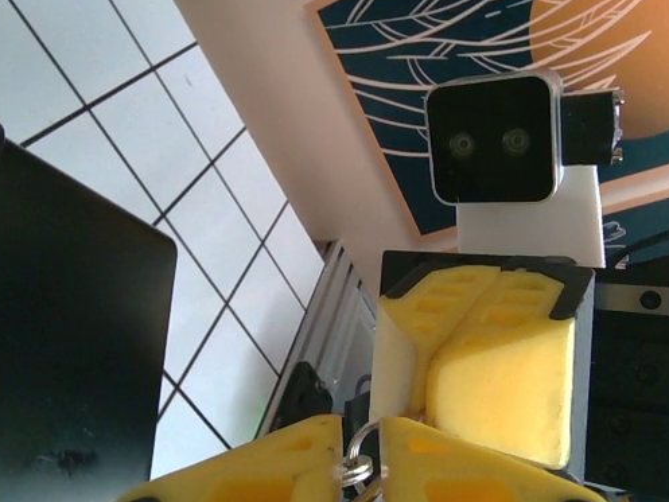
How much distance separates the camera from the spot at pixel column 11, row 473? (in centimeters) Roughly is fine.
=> 13 cm
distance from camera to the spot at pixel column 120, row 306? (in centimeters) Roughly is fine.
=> 17 cm
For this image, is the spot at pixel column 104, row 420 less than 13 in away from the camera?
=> yep
